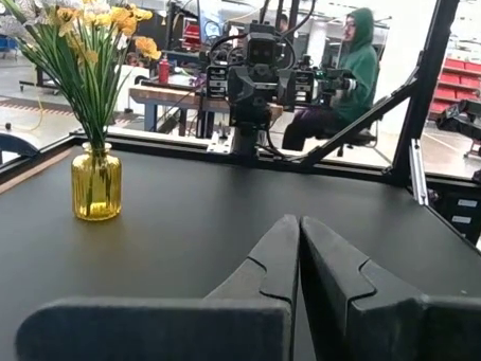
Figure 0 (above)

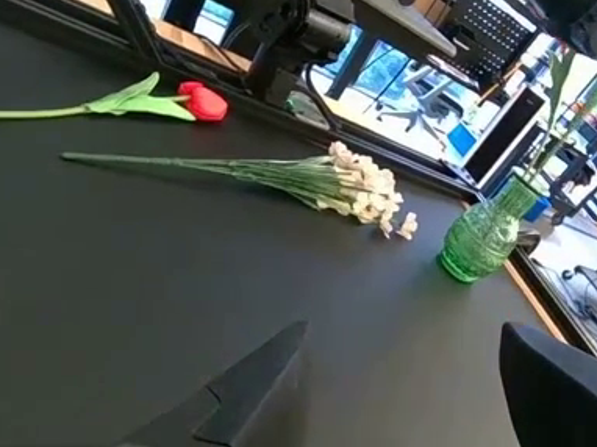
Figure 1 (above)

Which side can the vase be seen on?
Right
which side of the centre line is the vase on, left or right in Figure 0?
Left
